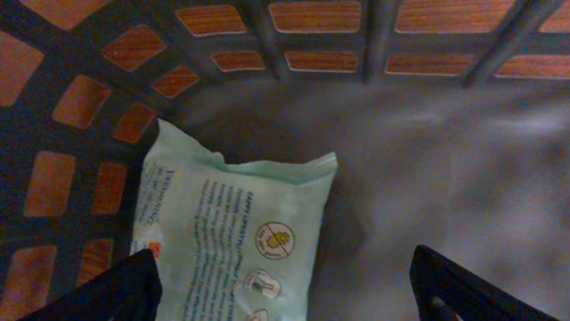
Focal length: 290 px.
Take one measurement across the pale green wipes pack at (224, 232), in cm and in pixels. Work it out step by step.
Actual size ~ 7.1 cm
Opposite edges: (135, 215), (316, 250)
Apparent size = sqrt((316 - 135)**2 + (250 - 215)**2) = 184 px
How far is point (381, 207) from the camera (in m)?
0.12
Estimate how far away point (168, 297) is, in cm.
10.5
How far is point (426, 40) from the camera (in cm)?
9.0
